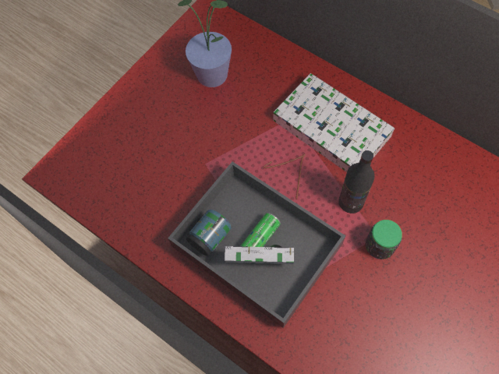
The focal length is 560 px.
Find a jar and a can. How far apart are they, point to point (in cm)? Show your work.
Jar: at (383, 239), depth ≈ 151.9 cm
Can: at (262, 231), depth ≈ 159.3 cm
Gap across the image ≈ 33.0 cm
Depth gap = 159.3 - 151.9 = 7.4 cm
Total distance = √(gap across the image² + depth gap²) = √(33.0² + 7.4²) = 33.8 cm
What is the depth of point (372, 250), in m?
1.57
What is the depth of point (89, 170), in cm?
175.4
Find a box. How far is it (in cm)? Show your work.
Location: (331, 122)
Edge pixels: (290, 94), (375, 153)
Span in pixels = √((375 - 290)² + (153 - 94)²) = 103 px
True span ≈ 33.1 cm
Depth = focal length · true span / span in pixels = 560 · 33.1 / 103 = 180.0 cm
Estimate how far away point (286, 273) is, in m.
1.59
